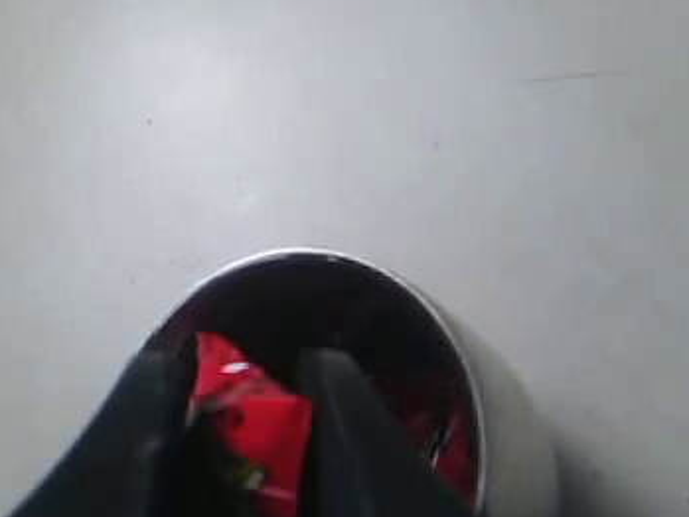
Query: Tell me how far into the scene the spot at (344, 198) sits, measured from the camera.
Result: Roughly 25.8 centimetres from the viewpoint.
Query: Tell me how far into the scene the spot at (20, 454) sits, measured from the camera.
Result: Roughly 26.4 centimetres from the viewpoint.
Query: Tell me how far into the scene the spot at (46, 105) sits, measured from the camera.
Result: Roughly 30.3 centimetres from the viewpoint.
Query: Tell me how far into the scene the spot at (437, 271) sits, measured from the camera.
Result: Roughly 24.4 centimetres from the viewpoint.
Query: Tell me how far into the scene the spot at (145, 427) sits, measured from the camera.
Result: Roughly 9.6 centimetres from the viewpoint.
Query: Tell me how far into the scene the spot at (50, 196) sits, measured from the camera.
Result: Roughly 29.0 centimetres from the viewpoint.
